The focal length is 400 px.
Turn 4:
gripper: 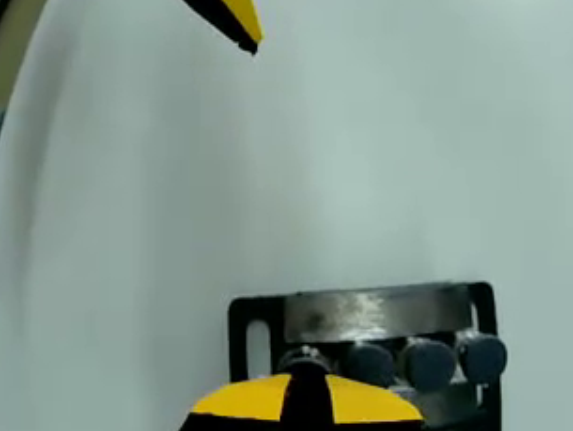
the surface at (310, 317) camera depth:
6 in
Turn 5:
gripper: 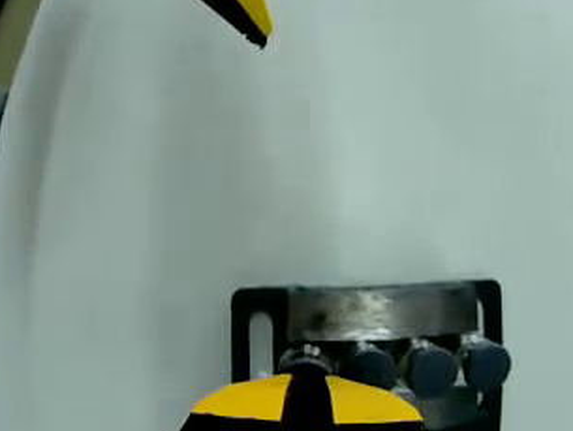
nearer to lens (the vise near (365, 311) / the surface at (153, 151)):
the vise near (365, 311)
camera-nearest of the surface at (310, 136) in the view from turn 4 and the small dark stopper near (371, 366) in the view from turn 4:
the small dark stopper near (371, 366) in the view from turn 4
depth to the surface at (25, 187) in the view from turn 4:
9 in
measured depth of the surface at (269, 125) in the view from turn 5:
8 in
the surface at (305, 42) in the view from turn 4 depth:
10 in
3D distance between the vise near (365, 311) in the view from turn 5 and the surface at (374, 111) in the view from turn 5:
5 in
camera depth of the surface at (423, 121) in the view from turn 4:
9 in
